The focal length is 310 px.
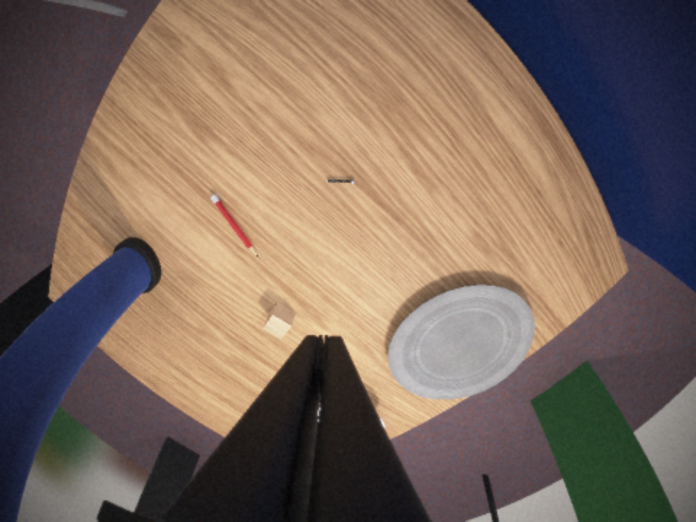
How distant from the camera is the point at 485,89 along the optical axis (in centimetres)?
28.8

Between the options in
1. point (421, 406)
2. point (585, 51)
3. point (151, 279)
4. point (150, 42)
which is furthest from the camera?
point (421, 406)

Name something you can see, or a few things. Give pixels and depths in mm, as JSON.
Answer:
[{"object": "plate", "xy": [461, 342], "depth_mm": 442}, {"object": "pencil", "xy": [232, 224], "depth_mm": 367}, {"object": "block", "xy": [279, 321], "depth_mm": 404}]

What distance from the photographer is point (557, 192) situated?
333mm

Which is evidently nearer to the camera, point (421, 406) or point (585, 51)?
point (585, 51)

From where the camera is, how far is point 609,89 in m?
0.214

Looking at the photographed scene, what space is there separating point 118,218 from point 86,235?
100 mm

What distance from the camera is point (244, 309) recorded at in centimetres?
43.6

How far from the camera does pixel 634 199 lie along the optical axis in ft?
1.027

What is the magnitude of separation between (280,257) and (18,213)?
252.4 cm

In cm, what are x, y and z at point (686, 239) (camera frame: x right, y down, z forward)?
(44.1, -2.8, 22.6)

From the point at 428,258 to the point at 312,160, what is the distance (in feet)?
0.618

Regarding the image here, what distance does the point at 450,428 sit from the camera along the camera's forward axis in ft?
6.318

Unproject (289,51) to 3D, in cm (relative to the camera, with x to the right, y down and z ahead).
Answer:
(-6.6, -23.0, 28.1)

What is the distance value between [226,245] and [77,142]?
159.9 centimetres

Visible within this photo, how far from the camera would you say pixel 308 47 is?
0.915ft

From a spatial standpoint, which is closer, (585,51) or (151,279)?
(585,51)

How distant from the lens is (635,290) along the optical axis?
53.54 inches
